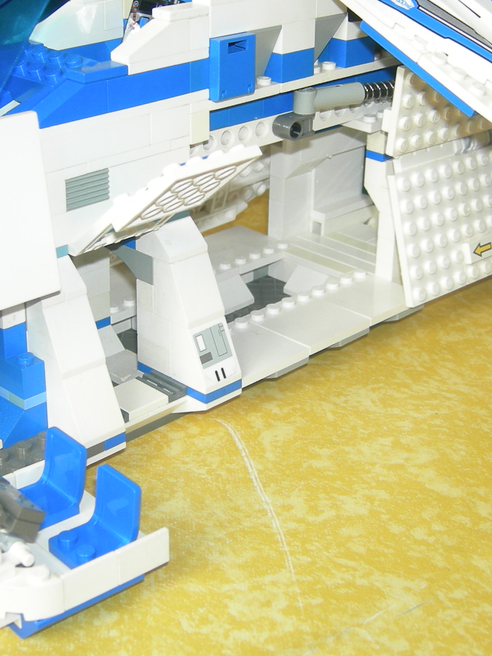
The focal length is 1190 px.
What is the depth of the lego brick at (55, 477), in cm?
32.8
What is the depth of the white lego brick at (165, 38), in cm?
35.3
